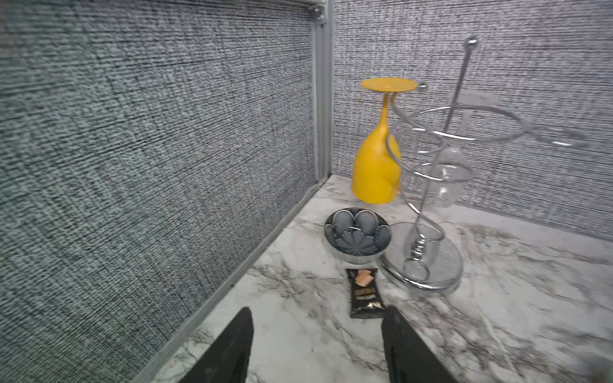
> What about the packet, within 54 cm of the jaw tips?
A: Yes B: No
A: Yes
